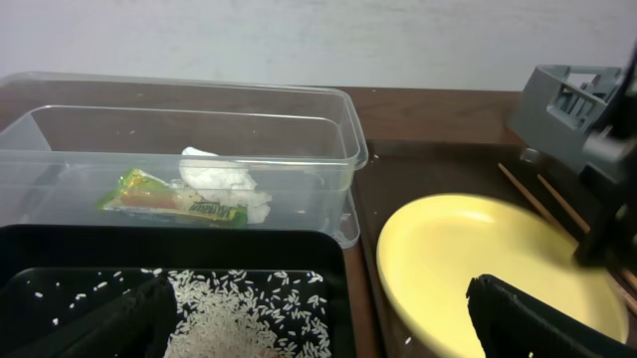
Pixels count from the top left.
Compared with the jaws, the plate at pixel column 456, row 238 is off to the right.
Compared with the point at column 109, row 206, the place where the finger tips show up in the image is lower.
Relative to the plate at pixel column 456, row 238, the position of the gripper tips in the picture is lower.
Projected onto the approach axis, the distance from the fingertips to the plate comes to 19.2 cm.
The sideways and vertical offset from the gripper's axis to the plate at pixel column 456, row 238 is 13.5 cm to the right and 12.1 cm down.
